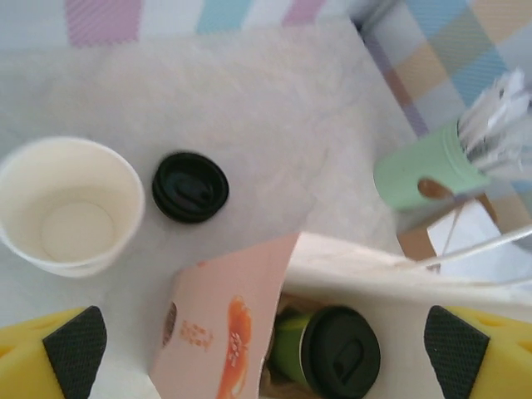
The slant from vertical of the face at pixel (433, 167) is 1°.
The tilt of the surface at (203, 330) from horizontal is 90°.
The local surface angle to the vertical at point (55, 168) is 5°.
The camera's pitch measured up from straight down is 32°.
